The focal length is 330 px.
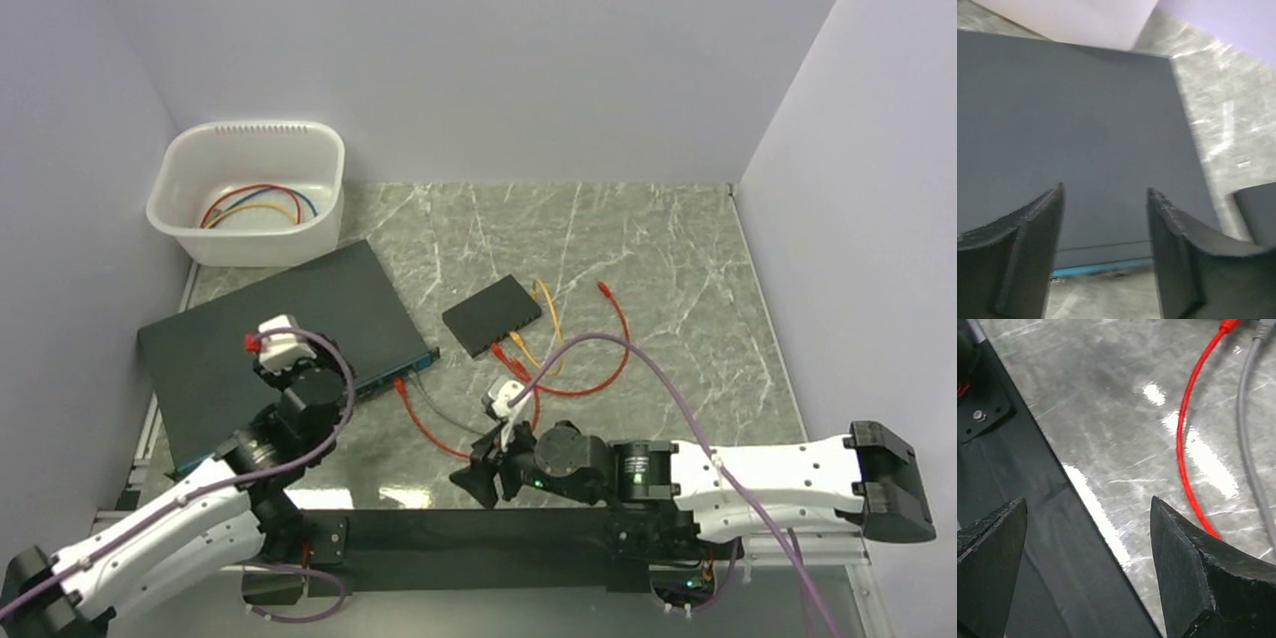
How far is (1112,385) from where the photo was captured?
0.329m

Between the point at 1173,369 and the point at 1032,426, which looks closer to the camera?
the point at 1173,369

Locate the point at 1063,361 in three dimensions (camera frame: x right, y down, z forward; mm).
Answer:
(-58, -128, 352)

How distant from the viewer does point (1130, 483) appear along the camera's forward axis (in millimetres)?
299

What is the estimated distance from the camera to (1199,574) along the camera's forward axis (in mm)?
76

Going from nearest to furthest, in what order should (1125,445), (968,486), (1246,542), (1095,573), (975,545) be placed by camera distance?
1. (975,545)
2. (1246,542)
3. (1095,573)
4. (1125,445)
5. (968,486)

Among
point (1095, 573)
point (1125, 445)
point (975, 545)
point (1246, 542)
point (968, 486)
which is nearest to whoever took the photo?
point (975, 545)

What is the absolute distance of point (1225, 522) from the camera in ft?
0.893

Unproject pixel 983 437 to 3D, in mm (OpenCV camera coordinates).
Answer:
(-144, -44, 347)

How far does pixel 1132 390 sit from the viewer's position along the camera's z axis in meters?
0.323

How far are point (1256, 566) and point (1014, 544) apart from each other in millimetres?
88

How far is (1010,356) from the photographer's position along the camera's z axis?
0.372m

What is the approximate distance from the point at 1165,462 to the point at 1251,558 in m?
0.214

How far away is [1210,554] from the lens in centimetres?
8.5

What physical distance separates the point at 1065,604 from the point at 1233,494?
0.169 meters

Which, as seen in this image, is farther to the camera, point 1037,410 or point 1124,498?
point 1037,410

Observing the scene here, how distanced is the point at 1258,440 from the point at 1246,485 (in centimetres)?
4.0

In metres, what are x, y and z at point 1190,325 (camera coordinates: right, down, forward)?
(0.074, -0.152, 0.325)

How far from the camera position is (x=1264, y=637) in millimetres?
54

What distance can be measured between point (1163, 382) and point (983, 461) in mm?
200

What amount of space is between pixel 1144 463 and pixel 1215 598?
9.36 inches

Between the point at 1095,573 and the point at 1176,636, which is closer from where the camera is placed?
the point at 1176,636

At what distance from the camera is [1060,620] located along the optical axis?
0.281 metres
